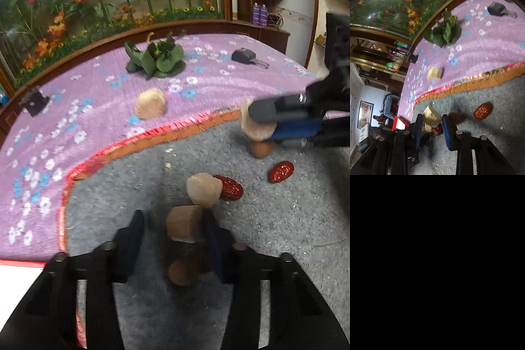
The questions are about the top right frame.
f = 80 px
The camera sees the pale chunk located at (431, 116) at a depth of 0.116 metres.
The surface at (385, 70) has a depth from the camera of 2.038 metres.
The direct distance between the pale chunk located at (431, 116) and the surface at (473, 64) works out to 0.125 metres.
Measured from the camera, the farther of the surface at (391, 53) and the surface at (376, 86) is the surface at (376, 86).
